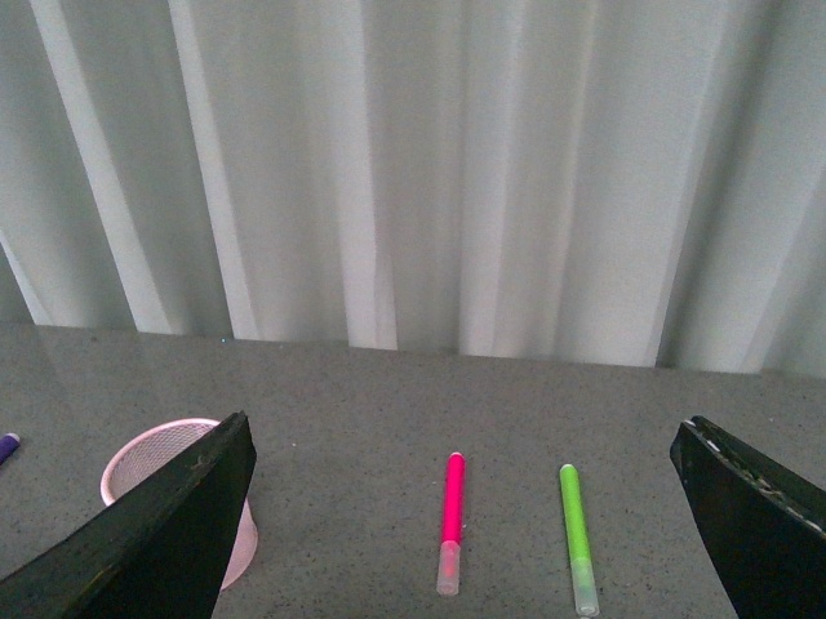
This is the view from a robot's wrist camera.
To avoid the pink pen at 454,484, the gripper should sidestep left.
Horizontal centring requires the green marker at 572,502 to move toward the left.
